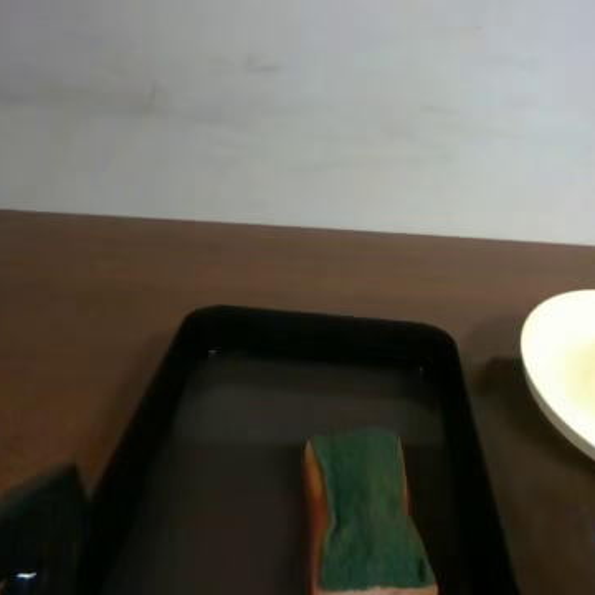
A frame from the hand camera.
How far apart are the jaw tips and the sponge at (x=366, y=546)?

167 mm, roughly.

